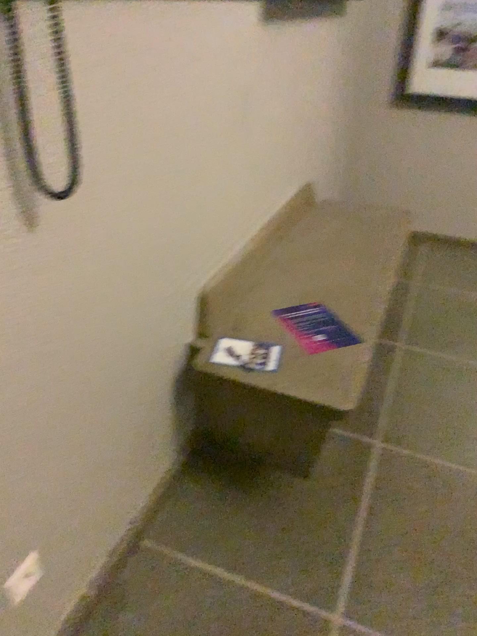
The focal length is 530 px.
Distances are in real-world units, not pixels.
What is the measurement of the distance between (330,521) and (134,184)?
45.9 inches

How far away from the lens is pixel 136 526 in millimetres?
1559

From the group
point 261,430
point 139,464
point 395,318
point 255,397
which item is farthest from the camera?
point 395,318

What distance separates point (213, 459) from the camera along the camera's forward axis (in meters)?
1.84

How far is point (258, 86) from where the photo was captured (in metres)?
1.75

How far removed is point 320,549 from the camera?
1.55 metres

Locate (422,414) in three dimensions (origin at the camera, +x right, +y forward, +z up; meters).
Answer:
(0.73, 2.07, -0.41)

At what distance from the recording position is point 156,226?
4.30 feet

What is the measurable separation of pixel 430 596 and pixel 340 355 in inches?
27.5

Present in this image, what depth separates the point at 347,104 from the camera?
328cm

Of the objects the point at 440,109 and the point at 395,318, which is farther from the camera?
the point at 440,109

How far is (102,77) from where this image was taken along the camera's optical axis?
99 cm

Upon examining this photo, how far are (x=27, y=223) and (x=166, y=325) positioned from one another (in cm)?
67

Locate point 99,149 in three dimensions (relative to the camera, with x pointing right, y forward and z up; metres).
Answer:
(-0.27, 1.02, 0.31)

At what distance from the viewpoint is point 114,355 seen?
1.26 metres

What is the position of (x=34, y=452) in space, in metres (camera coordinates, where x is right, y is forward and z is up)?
(-0.40, 1.05, -0.28)

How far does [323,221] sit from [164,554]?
1.70 metres

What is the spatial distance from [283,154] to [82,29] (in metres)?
1.38

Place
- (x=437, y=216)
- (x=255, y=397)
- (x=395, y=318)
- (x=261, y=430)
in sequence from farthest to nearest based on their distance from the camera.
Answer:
(x=437, y=216), (x=395, y=318), (x=261, y=430), (x=255, y=397)

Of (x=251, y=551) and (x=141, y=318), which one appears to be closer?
(x=141, y=318)

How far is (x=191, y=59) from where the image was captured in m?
1.29

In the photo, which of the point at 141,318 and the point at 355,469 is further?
the point at 355,469

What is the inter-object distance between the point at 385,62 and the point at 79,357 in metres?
2.90
